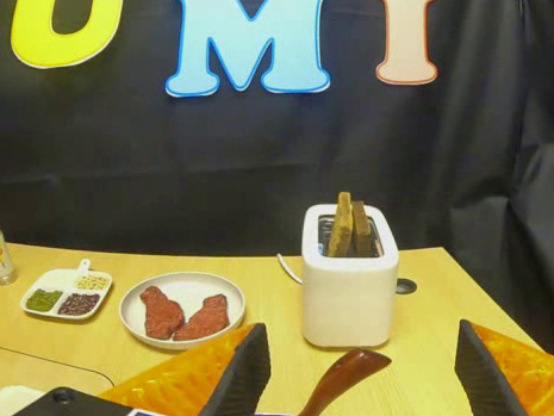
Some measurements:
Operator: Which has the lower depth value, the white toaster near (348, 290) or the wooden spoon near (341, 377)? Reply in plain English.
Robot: The wooden spoon is closer.
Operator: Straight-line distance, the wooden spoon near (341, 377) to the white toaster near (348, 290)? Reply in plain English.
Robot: Around 214 millimetres, point to point.
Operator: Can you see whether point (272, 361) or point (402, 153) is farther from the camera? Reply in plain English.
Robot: Looks like point (402, 153).
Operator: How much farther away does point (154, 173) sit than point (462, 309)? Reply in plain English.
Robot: Roughly 321 millimetres.
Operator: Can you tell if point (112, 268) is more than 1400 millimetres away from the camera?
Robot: No
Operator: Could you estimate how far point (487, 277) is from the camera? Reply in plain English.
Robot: 849 millimetres from the camera.
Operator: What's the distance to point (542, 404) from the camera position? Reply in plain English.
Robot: That's 70 millimetres.
